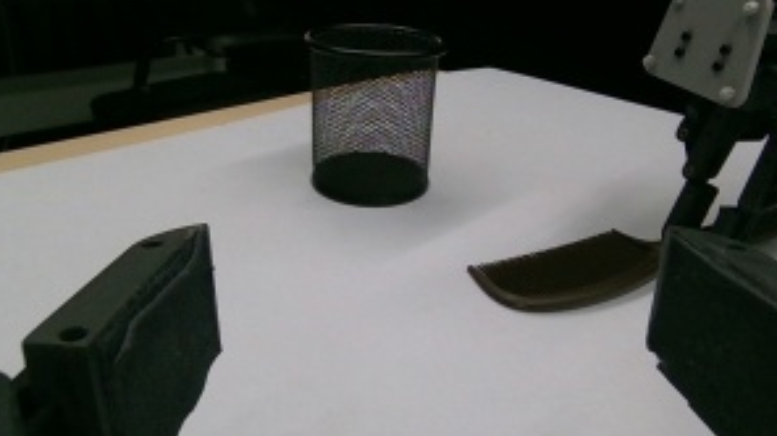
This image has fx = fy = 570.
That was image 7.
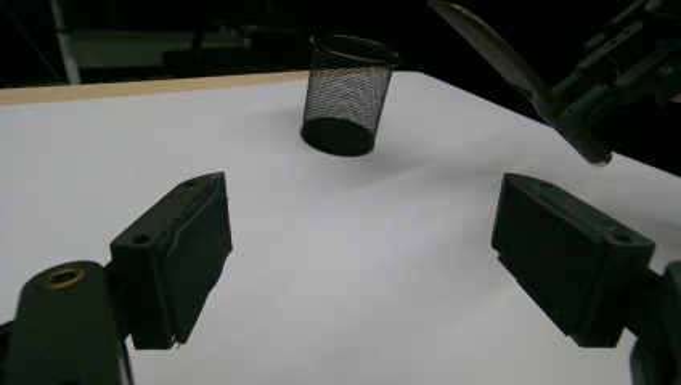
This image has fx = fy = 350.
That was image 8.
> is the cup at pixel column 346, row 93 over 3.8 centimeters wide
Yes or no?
yes
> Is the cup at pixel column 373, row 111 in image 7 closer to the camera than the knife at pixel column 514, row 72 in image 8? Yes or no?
no
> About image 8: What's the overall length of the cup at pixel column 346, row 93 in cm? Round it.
approximately 13 centimeters
